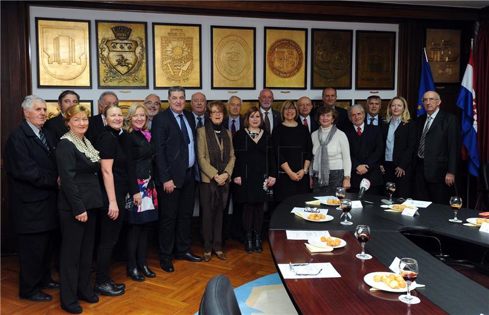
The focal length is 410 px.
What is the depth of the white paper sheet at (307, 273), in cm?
191.2
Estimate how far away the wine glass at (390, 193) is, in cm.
341.6
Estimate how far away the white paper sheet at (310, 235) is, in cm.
249.8
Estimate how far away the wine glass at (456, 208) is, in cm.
281.2
